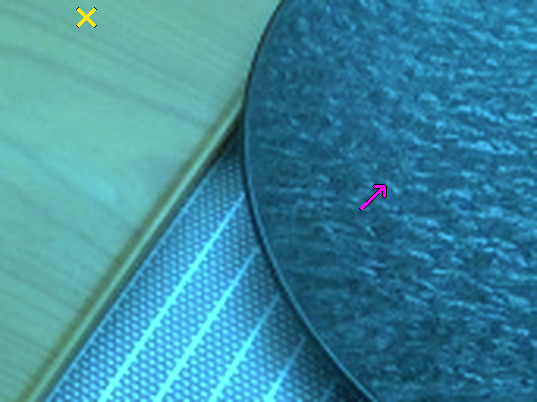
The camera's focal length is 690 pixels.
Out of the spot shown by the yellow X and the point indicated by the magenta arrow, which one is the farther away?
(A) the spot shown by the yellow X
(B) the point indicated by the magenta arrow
(A) the spot shown by the yellow X

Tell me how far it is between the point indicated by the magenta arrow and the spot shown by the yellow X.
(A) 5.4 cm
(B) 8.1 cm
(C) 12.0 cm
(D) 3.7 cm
(C) 12.0 cm

